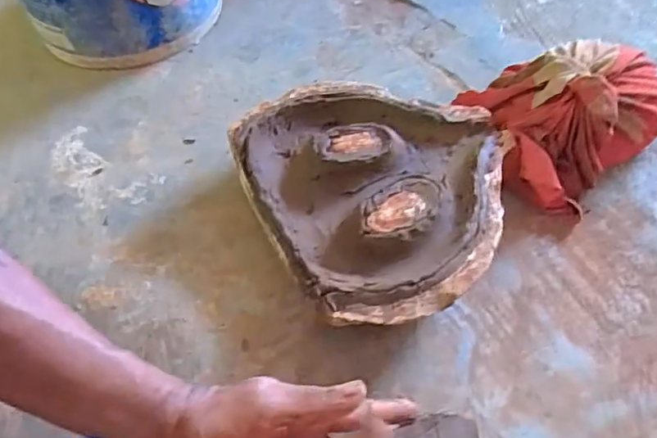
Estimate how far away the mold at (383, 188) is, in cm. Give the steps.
Opposite edges: (230, 149), (506, 149)
Actual size ≈ 28.2 cm
Size in pixels = 506 - 230 = 276 px
Focal length ≈ 550 px
Depth = focal length * actual size / size in pixels = 550 * 28.2 / 276 = 56.2 cm
